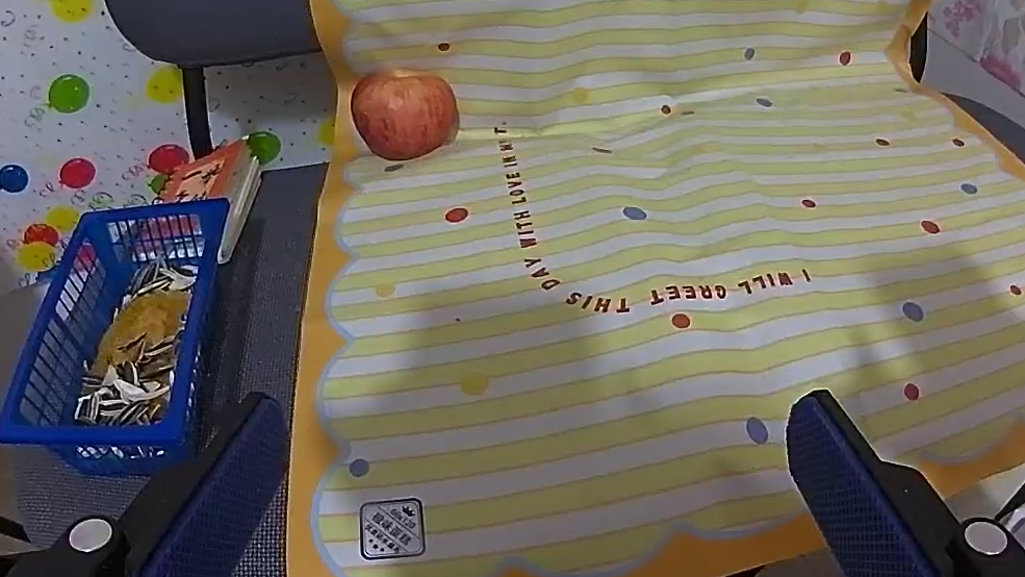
With x growing to the right, is centre_x minus the blue basket at (37, 401)'s x greater than zero?

Yes

Would cropping away the left half of the photo leave the blue basket at (37, 401) in it?

No

